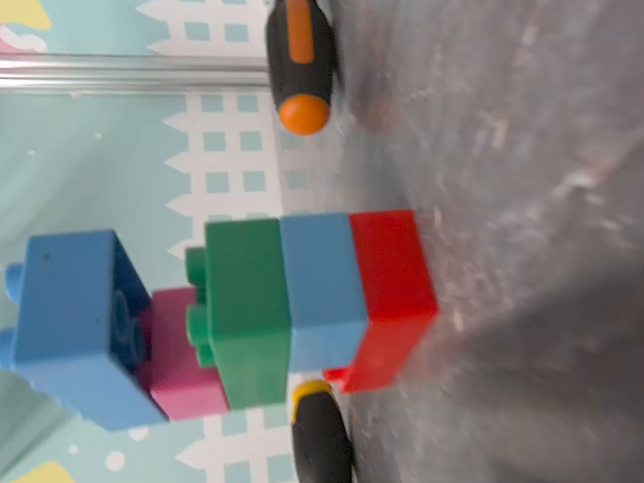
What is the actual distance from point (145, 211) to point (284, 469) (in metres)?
0.360

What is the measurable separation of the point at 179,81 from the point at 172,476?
19.31 inches

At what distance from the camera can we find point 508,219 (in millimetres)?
83

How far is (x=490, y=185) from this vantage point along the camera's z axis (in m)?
0.089

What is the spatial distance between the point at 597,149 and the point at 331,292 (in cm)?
7.1

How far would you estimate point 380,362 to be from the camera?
0.141m

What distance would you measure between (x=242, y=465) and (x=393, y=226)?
50.7 cm

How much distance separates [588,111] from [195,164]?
2.144ft

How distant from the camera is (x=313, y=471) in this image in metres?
0.236

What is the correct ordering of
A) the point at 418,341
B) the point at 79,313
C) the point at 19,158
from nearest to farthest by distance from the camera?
the point at 79,313
the point at 418,341
the point at 19,158

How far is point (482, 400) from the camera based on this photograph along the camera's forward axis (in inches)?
3.75

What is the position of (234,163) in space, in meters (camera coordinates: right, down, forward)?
(-0.119, -0.100, 0.684)

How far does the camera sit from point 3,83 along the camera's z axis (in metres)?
0.668

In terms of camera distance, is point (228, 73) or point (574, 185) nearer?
point (574, 185)

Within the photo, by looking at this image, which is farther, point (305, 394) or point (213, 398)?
point (305, 394)

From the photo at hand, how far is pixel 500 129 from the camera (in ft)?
0.277

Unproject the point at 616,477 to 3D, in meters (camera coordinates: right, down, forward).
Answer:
(0.040, 0.030, 0.057)

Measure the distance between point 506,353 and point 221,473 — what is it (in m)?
0.543

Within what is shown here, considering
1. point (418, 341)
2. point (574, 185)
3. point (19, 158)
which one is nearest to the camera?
point (574, 185)

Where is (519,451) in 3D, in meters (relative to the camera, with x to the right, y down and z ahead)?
(0.038, 0.037, 0.081)

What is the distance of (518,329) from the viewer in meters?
0.080

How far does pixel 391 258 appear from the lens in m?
0.124

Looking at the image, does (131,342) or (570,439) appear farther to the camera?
(131,342)
